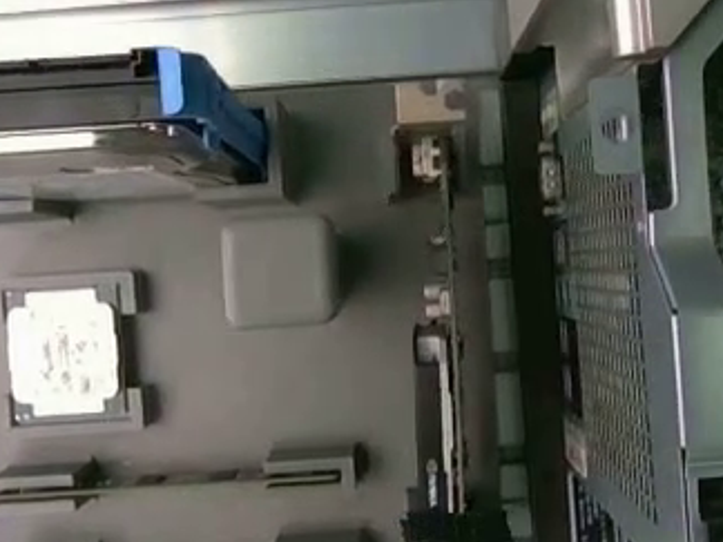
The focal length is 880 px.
**Question:** i need the depth for the silver CPU at (65, 349)
A rough figure will do. Tell me briefly.
**Answer:** Maybe 36 cm.

**Question:** From the camera's viewpoint, is the ram at (181, 478) closer in than the spot at (563, 134)? True or false?
**Answer:** false

**Question:** Is it more than 50 cm from the camera to the spot at (686, 299)? True or false?
**Answer:** false

**Question:** I want to know how far the spot at (570, 496) is from the camera. A rough figure will do. Answer in a sentence.
**Answer:** It's about 35 cm away.

**Question:** How far into the scene is the spot at (14, 384), counting from the camera? A rough figure will do. Answer in a sentence.
**Answer:** The spot at (14, 384) sits about 36 cm away.

**Question:** what depth is the spot at (94, 462) at
A rough figure will do. Tell me briefly.
**Answer:** 37 cm or so.

**Question:** Range to the spot at (32, 226)? A rough figure will do. Tell me briefly.
**Answer:** 37 cm, roughly.

